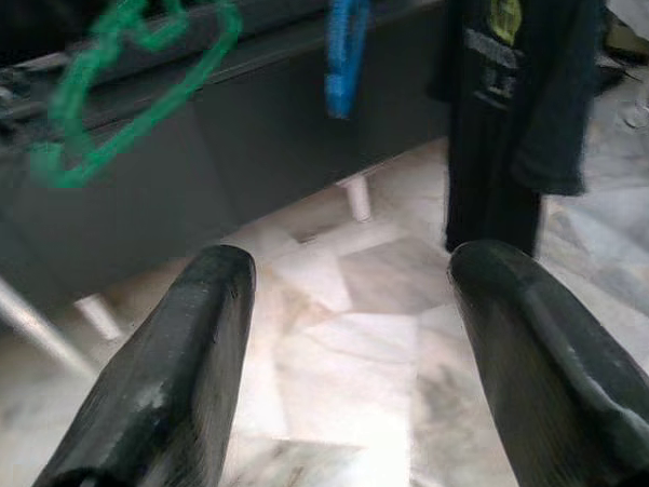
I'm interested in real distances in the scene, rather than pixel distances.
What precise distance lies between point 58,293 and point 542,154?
888 millimetres

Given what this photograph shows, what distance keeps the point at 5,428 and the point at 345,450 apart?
70.8cm

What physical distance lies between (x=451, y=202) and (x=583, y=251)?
0.44 metres

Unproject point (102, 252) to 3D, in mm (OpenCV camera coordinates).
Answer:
(-439, 16, 868)

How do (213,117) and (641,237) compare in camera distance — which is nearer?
(213,117)

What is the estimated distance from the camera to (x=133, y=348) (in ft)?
0.21

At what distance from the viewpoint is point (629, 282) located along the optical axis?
0.95 m

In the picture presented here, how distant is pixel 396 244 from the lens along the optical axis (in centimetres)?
115.9

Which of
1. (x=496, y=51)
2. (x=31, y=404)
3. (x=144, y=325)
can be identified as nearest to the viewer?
(x=144, y=325)

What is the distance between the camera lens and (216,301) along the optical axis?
0.07m

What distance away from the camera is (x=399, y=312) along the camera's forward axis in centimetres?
98.9

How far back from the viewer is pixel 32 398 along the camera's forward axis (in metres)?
0.96

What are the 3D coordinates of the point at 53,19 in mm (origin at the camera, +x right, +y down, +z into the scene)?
(-542, -448, 871)

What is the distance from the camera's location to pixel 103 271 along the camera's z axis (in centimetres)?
89.5

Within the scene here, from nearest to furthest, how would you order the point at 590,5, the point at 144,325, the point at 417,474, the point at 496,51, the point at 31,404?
1. the point at 144,325
2. the point at 590,5
3. the point at 496,51
4. the point at 417,474
5. the point at 31,404

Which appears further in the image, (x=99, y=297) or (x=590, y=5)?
(x=99, y=297)

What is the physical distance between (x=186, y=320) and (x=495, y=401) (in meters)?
0.06

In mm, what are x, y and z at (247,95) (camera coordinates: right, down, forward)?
(-142, -277, 813)

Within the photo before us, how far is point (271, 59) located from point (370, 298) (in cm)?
56.2

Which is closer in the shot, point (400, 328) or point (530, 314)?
point (530, 314)

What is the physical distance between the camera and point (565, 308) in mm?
68

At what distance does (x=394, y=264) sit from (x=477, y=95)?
1.735ft

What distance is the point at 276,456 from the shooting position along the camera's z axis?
2.618 ft
